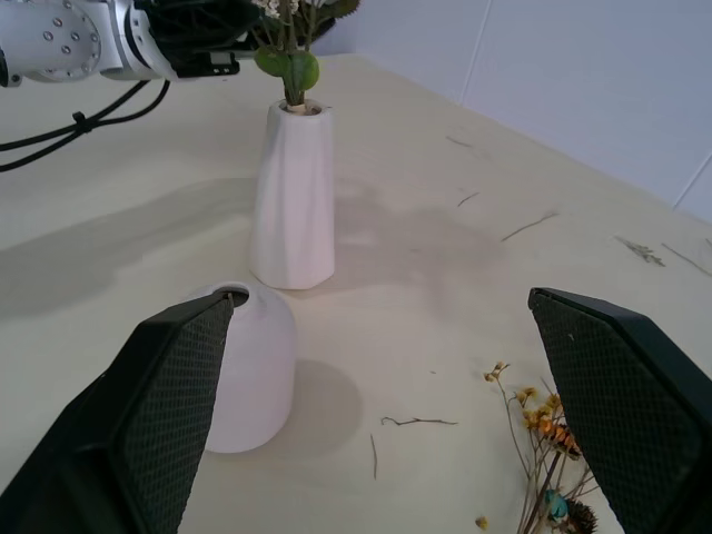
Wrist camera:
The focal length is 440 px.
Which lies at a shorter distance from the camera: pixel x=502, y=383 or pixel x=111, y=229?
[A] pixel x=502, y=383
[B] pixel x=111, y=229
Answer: A
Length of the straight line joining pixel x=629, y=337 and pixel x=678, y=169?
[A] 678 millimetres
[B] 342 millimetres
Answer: A
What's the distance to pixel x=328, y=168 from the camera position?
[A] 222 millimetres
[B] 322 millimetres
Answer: B
